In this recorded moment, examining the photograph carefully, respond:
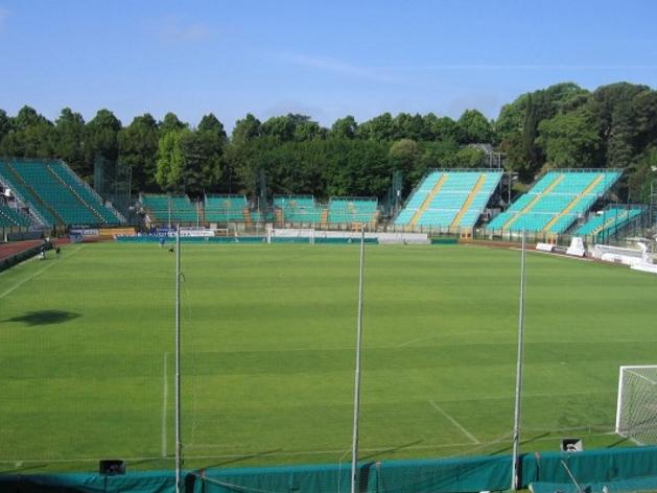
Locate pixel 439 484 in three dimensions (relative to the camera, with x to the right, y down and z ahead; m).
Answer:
(1.76, 3.78, 11.38)

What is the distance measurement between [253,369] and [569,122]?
68017mm

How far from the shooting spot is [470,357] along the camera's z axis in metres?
20.0

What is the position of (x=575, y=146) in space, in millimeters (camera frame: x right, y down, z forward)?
(26563, -10753, 77376)

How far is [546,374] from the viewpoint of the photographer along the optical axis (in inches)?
729

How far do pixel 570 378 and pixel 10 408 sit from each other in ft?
43.3

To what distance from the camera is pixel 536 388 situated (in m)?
17.3

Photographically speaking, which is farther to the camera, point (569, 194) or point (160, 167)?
point (160, 167)

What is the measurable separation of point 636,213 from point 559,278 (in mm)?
22043

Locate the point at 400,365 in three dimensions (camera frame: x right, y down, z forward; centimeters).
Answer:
(192, 317, 1906)

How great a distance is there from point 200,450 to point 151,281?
2054cm

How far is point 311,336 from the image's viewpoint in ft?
72.9

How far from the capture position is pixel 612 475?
38.8 ft

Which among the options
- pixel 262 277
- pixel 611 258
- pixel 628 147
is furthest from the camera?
pixel 628 147

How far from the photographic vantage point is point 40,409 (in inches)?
579

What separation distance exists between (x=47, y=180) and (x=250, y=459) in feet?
187

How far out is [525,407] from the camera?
1585 centimetres

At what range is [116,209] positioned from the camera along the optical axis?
6693cm

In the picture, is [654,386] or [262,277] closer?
[654,386]

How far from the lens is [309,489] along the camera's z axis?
1105 centimetres

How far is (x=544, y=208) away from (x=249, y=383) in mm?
52145

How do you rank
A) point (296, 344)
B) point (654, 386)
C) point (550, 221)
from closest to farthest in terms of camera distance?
point (654, 386) → point (296, 344) → point (550, 221)

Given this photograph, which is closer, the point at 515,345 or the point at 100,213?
the point at 515,345
